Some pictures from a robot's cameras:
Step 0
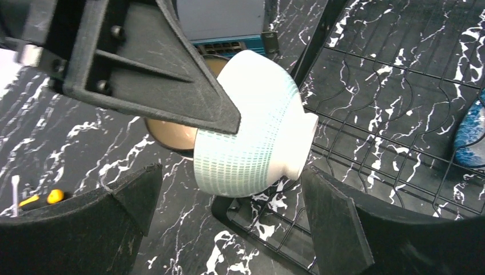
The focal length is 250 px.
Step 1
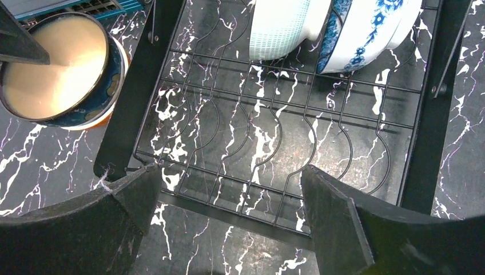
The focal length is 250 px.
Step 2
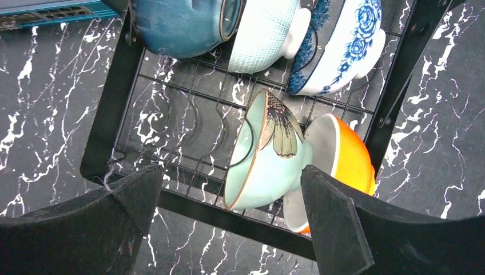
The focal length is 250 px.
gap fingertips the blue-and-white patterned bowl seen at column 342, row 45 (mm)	128
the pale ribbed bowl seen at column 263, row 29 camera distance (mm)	201
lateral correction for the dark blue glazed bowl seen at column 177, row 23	left
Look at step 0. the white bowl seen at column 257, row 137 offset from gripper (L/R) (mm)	right: 16
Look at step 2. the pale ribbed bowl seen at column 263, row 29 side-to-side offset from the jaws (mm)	right: 26
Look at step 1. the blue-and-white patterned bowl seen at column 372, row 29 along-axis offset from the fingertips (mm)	93
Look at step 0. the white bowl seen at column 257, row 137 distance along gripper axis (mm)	8
